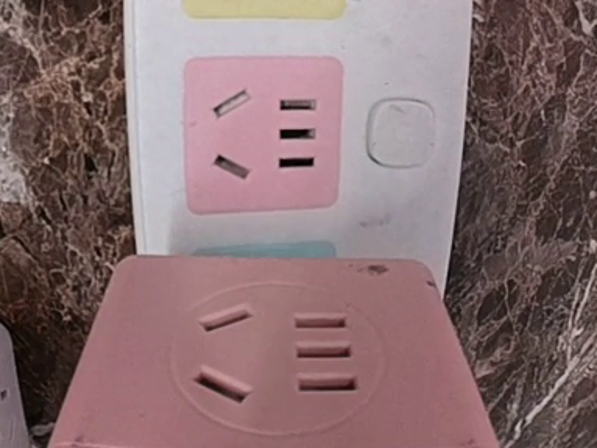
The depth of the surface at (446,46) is 11 centimeters.
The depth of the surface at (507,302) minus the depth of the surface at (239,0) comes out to 8 centimeters.
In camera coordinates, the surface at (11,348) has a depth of 14 centimeters.
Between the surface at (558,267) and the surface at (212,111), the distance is 14 centimeters.
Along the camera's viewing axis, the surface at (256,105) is 11 centimeters out.
